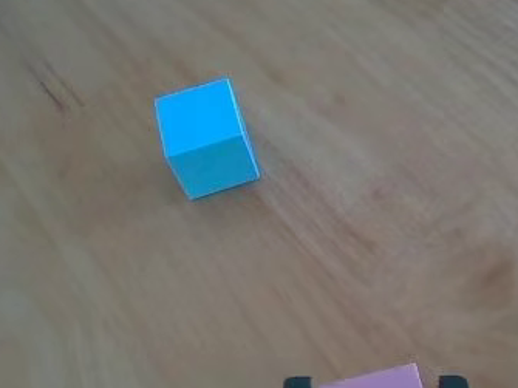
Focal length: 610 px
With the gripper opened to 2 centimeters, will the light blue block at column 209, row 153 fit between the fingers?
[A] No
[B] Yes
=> A
